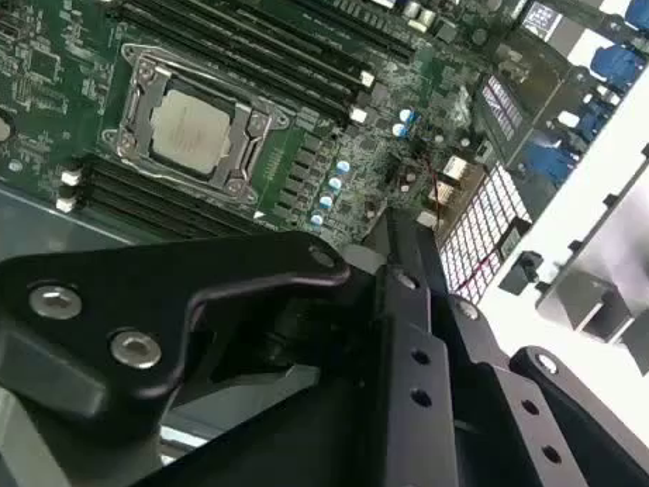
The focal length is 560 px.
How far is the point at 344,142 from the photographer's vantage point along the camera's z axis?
13.67 inches

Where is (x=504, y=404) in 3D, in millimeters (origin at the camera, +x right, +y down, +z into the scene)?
(30, 27, 90)

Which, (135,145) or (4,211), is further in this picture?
(4,211)

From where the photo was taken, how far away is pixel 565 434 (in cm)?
10.5

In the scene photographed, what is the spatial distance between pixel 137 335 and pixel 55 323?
10mm

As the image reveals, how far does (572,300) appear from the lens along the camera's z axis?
0.387m

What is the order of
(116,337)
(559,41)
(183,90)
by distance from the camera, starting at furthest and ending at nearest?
(183,90) > (559,41) > (116,337)

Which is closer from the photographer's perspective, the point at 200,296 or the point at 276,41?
the point at 200,296

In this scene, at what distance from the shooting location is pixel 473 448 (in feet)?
0.291

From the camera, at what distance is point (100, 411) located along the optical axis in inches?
2.72

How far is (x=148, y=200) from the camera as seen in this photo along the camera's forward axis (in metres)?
0.378

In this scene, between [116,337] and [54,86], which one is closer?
[116,337]

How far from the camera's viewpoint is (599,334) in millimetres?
374

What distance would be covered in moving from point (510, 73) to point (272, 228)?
0.189m

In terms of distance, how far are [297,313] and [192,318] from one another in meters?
0.029

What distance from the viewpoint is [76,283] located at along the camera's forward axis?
0.267 ft

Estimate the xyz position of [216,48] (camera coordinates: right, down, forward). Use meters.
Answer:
(-0.061, -0.110, 0.325)

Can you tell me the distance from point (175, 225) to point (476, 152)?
0.203m

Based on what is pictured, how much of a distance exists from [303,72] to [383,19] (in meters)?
0.054

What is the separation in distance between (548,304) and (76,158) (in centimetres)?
34.1

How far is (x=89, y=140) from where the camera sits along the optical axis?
1.188 ft

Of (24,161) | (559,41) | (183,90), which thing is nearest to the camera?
(559,41)

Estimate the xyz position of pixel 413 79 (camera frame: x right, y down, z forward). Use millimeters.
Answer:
(52, -95, 324)
